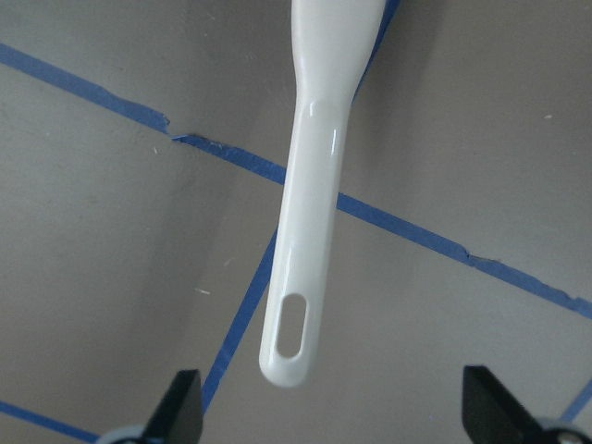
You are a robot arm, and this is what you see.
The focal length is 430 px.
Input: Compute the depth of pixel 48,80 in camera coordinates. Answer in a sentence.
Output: I'd estimate 23cm.
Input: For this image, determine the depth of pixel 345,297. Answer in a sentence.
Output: That's 27cm.
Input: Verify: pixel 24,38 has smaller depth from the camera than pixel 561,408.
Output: Yes.
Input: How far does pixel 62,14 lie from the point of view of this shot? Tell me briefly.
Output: Somewhere near 22cm.
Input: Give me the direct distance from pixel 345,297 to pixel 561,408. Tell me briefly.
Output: Close to 17cm.
